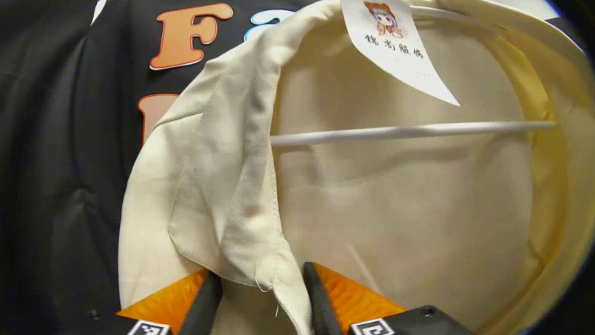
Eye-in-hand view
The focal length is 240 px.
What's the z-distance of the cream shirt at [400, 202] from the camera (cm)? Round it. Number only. 14
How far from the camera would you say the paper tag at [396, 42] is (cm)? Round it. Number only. 9
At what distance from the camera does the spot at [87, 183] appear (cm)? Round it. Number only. 52
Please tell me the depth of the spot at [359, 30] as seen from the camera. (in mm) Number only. 91
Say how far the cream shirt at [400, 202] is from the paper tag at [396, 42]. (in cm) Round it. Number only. 10
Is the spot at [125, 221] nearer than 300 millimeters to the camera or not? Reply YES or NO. YES
